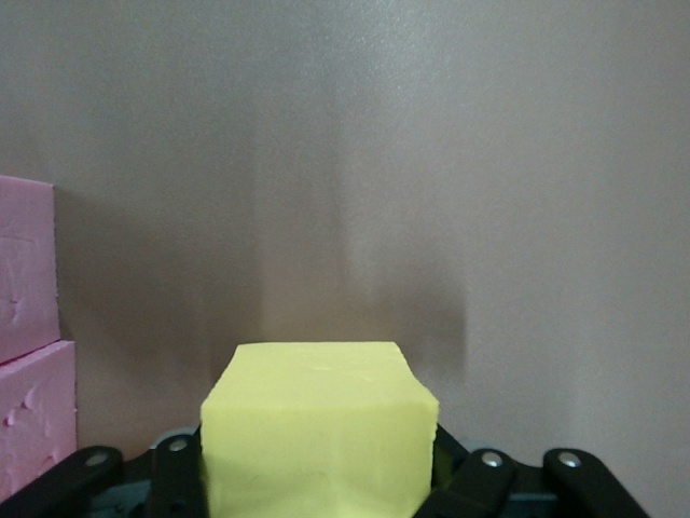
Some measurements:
[INFO] est. distance point (138, 481) to point (305, 80) (inches): 5.5
[INFO] distant one of point (138, 481), point (94, 233): point (94, 233)
[INFO] depth reading for point (598, 436) (inches): 6.9
[INFO] distance between point (430, 421) and point (94, 233) (inches): 5.4
[INFO] point (430, 421)/point (305, 80) closer to camera: point (430, 421)
[INFO] point (335, 171) depth (inches): 6.3
[INFO] point (604, 342) camera depth (inches): 6.8
